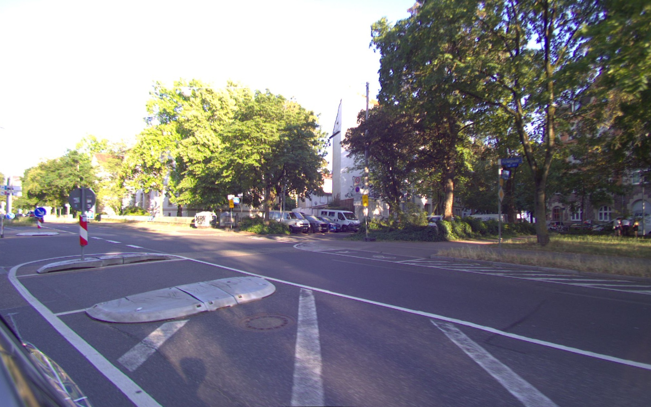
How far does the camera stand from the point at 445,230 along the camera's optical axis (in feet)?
62.5

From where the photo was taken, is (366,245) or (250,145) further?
(250,145)

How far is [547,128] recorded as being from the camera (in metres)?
14.0

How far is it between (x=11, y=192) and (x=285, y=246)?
38.6m

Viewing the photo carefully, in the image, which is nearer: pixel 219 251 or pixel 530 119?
pixel 219 251

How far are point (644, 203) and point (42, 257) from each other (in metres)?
50.7

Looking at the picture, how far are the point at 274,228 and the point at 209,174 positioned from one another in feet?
38.1

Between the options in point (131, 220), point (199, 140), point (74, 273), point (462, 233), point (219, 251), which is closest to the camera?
point (74, 273)

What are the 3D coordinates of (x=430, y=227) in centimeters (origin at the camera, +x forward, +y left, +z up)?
(2083, -680, -148)

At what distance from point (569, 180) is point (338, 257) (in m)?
26.3

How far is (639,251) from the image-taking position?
12402 mm

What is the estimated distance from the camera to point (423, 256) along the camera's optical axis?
43.6 ft

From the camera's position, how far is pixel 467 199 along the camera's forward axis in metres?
34.7

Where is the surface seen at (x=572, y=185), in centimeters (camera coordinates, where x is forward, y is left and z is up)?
(2901, -2165, 145)

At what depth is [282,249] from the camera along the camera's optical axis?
14.2 m

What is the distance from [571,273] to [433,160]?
1320 centimetres

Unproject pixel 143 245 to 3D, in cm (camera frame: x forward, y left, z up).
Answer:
(1410, 737, -176)

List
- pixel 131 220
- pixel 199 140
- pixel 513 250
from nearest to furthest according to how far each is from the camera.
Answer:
pixel 513 250, pixel 199 140, pixel 131 220

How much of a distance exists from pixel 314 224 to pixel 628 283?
23.8 m

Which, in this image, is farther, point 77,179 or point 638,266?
point 77,179

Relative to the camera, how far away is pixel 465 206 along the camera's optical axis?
119 feet

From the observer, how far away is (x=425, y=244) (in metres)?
17.1

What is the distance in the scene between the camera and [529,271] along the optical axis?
9716 millimetres
